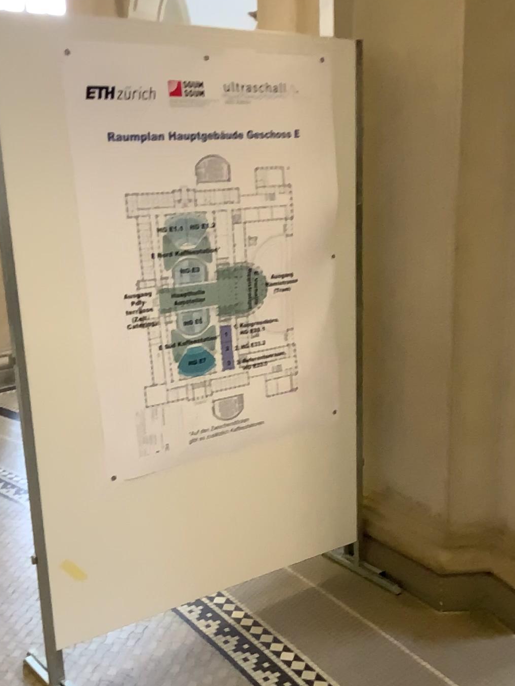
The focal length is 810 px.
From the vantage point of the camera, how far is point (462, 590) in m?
2.80

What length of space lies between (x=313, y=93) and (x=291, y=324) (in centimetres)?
75

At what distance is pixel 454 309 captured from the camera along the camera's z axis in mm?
2705

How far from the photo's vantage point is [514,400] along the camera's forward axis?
269 centimetres

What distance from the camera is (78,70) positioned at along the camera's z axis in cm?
220

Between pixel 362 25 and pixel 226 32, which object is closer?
pixel 226 32

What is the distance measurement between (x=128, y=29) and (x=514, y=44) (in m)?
1.15

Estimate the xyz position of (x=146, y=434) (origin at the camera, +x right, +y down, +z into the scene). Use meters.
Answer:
(-0.34, 0.28, 2.48)

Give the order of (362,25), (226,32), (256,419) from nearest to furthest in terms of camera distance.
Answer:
(226,32) < (256,419) < (362,25)

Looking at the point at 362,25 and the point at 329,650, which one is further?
the point at 362,25

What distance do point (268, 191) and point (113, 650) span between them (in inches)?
61.5

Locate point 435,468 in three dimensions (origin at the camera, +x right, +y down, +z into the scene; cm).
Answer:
(64, 45, 287)

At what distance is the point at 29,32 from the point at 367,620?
6.90 ft

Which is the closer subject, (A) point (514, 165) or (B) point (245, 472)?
(A) point (514, 165)

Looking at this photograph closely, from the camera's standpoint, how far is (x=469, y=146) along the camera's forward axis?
8.44ft

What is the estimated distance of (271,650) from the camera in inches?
102

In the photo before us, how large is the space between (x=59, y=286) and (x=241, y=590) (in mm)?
1356

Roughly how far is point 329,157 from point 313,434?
96cm

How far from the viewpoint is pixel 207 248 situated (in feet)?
8.19

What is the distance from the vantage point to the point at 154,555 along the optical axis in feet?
8.44

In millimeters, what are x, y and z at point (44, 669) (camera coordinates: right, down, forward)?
(-643, 985, 2399)

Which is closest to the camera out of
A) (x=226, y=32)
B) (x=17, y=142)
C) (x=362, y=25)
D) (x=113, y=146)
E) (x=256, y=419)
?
(x=17, y=142)

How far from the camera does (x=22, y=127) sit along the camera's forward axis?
84.5 inches
